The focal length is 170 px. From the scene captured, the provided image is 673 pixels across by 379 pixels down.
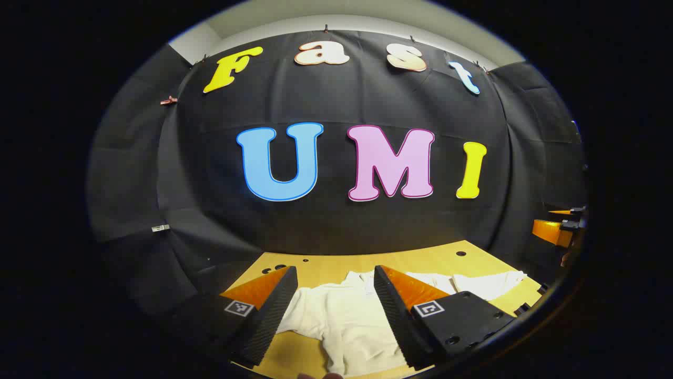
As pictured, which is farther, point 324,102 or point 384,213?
point 384,213

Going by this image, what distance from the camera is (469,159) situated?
22.12 inches

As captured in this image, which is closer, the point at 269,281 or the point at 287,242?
the point at 269,281

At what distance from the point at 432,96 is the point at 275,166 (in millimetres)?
742

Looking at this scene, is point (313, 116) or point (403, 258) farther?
point (403, 258)

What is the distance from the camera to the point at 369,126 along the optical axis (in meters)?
0.562

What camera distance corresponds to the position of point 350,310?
1.259 ft

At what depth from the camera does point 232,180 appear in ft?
1.985

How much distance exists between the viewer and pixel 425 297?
3.02 inches

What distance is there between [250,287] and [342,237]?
64.4 centimetres

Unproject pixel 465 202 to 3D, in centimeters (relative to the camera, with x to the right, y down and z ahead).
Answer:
(62.5, 5.2, 63.1)

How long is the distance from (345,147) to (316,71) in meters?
0.403

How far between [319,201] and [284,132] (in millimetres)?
326

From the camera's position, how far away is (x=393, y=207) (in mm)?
651

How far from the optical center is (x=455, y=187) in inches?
24.06

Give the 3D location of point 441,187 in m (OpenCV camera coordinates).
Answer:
(0.450, -0.027, 0.615)

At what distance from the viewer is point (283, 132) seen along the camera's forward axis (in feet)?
1.853

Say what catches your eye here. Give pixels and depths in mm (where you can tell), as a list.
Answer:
- white garment [347, 321]
- table [420, 257]: 659 mm
